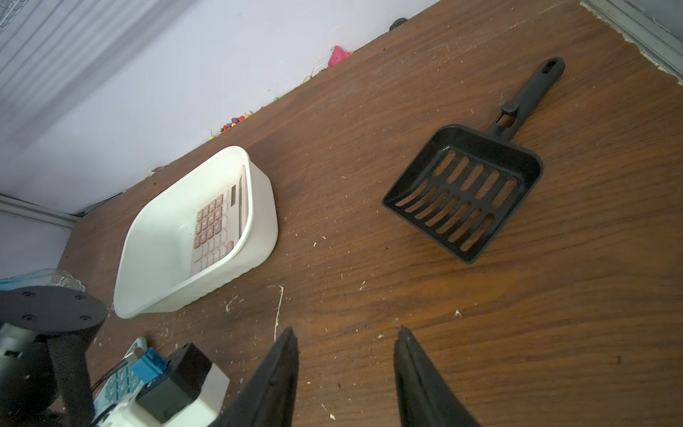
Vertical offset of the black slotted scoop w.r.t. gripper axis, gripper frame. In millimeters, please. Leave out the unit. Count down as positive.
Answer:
-4
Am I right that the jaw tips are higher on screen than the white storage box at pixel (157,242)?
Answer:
no
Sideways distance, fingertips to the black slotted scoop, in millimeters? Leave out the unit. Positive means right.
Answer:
129
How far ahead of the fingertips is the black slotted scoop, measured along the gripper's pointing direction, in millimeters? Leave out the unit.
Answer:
171
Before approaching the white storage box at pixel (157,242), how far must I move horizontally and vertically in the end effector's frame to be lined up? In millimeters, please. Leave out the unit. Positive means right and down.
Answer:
(-301, 131)
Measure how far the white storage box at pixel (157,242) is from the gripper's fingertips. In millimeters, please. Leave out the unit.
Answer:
417
